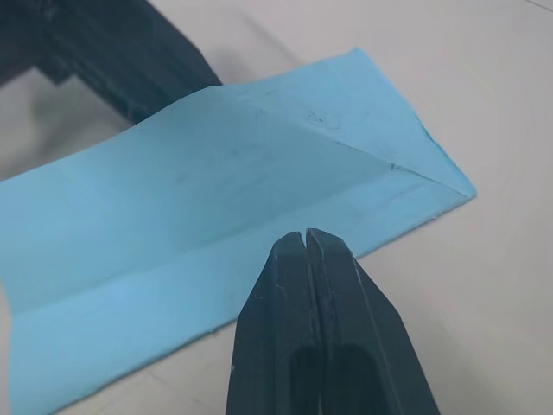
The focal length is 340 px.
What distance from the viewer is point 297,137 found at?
0.124 metres

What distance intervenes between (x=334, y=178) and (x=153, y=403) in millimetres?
86

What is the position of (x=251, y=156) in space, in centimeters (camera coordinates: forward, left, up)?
(12.0, 0.9, 1.7)

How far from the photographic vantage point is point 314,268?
72 mm

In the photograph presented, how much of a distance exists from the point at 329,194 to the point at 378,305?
0.056 m

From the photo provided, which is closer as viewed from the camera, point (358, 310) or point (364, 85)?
point (358, 310)

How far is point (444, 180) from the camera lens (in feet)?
0.391

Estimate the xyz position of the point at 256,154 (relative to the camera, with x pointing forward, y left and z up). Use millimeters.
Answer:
(120, 7, 18)

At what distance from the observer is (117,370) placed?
87 millimetres

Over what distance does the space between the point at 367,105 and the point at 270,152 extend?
48mm

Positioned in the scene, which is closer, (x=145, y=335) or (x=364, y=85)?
(x=145, y=335)

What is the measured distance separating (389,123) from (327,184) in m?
0.040

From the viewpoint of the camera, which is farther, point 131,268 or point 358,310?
point 131,268

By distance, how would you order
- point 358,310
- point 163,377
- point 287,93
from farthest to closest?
point 287,93 > point 163,377 > point 358,310

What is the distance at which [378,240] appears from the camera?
0.356 ft

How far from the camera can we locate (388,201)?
116 mm

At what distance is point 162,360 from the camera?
0.293 ft

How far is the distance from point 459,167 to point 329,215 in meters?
0.052

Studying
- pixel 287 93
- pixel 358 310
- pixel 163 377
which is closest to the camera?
pixel 358 310

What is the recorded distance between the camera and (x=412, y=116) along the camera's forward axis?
13.3cm

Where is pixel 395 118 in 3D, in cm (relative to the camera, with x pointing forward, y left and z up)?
(13.5, -4.8, 3.5)

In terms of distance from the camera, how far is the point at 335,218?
11.2 centimetres

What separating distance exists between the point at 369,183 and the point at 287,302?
6.8 centimetres
